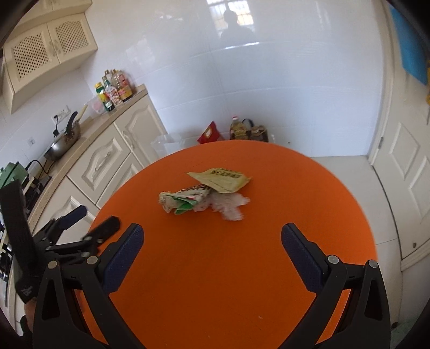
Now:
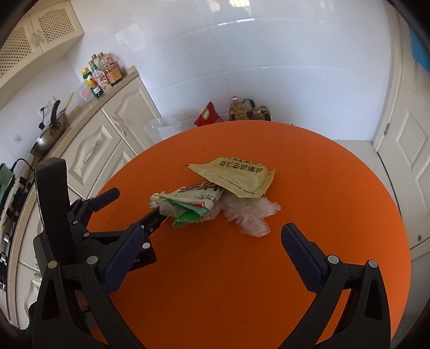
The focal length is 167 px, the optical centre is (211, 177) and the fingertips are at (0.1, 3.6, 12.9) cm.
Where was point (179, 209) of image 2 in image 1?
[179, 202]
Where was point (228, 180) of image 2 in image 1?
[214, 182]
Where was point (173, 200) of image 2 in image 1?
[175, 197]
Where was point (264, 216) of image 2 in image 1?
[237, 206]
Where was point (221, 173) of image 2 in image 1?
[211, 178]
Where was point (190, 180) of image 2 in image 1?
[189, 184]
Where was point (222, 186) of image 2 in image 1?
[209, 186]
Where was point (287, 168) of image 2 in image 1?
[262, 176]
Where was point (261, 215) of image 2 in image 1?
[235, 205]
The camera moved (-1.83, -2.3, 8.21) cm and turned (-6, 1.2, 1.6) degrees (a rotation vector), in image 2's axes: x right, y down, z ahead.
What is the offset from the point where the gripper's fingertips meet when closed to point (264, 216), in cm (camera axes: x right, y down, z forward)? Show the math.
In image 1: (237, 206)
Lens distortion: too large to triangulate
Depth ≈ 16.8 cm
Right of the camera ≈ 5.7 cm
Down from the camera ≈ 4.2 cm
Offset = (right, down, depth) − fingertips = (5.7, 4.2, 16.8) − (0.1, 3.6, 12.9) = (5.6, 0.6, 3.9) cm
If I closed now, would that point be between the fingertips? no
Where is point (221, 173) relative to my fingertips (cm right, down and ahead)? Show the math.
In image 1: (211, 178)
Lens distortion: small
Without the rotation = (211, 178) rotated by (6, -1.2, -1.6) degrees = (207, 161)
Parallax in x = 207 − 221 = -14 px
Pixels from centre = 207 − 211 = -4 px
Depth = (focal length × move right − pixels from centre × move ahead) / parallax = (167 × (-1.83) − (-4) × 8.21) / (-14) = (-305.61 − (-32.84)) / (-14) = -272.77 / (-14) = 19.5 cm
Right of the camera = (x − centre x) × depth / focal length = (221 − 211) × 19.5 / 167 = 1.2 cm
Down from the camera = (y − centre y) × depth / focal length = (173 − 177) × 19.5 / 167 = -0.5 cm
Offset = (right, down, depth) − fingertips = (1.2, -0.5, 19.5) − (0.1, 3.6, 12.9) = (1.1, -4.1, 6.6) cm
If I closed now, would that point be between the fingertips? no
